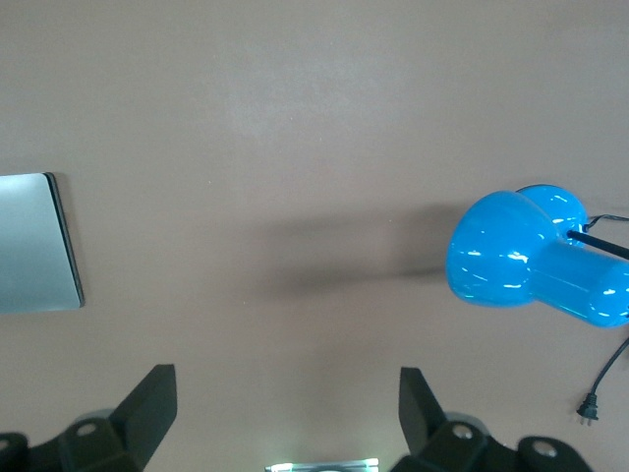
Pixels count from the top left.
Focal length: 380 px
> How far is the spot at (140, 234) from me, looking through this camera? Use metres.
It's 0.57 metres away.
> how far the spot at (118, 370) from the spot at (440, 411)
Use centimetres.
Roughly 65 centimetres in a straight line.
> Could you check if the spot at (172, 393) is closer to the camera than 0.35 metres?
yes
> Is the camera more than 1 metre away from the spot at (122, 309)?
no
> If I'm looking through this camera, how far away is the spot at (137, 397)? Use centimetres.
I'd say 12 centimetres.
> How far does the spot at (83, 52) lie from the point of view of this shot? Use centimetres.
Close to 51 centimetres.
